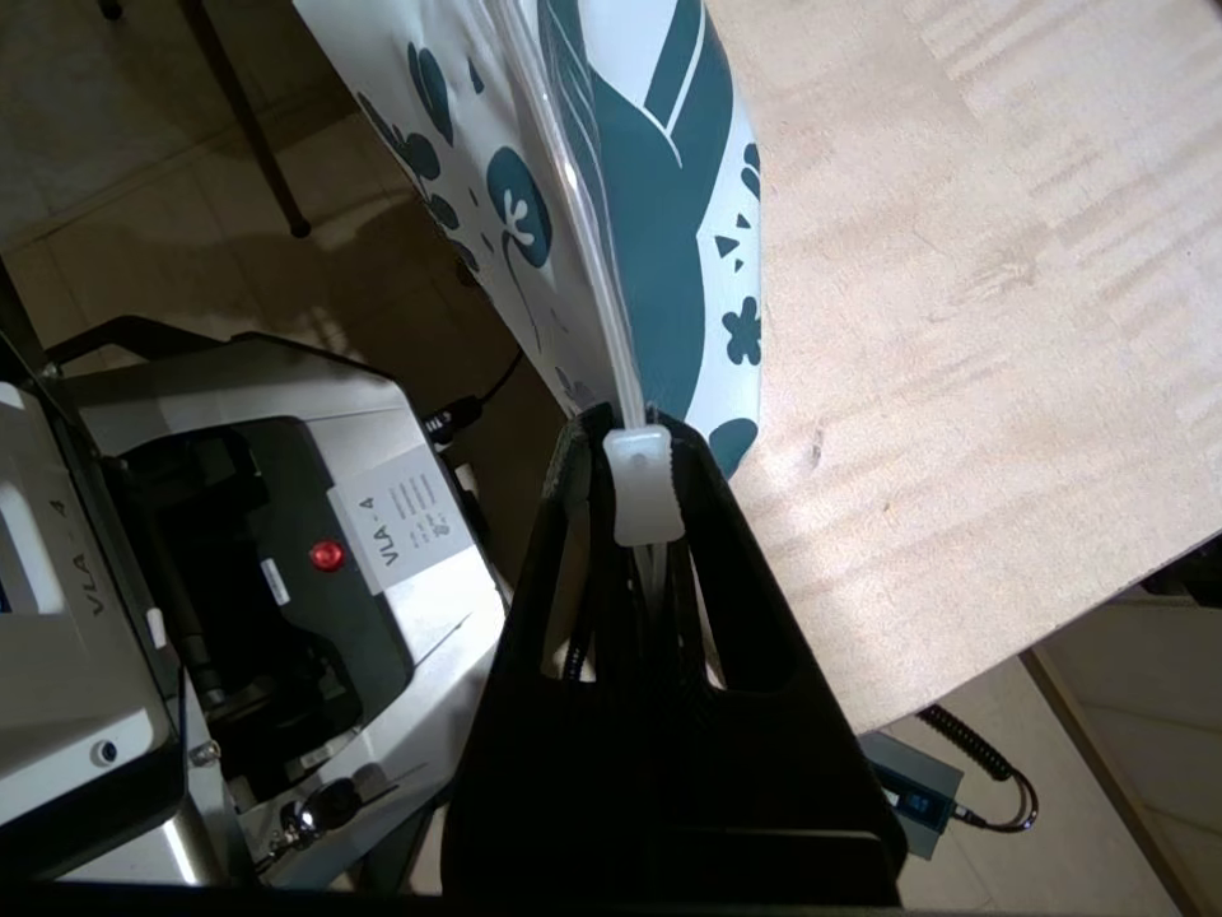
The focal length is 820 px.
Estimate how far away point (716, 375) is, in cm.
14.7
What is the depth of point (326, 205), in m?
1.04
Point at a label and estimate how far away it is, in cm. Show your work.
Location: (399, 513)
Endpoints: (375, 466), (424, 569)
Size in the image = sqrt((424 - 375)^2 + (569 - 466)^2) = 114 px
True size: about 10.0 cm
Distance from the camera = focal length * true size / size in the image = 820 * 10.0 / 114 = 71.9 cm
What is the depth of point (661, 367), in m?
0.14
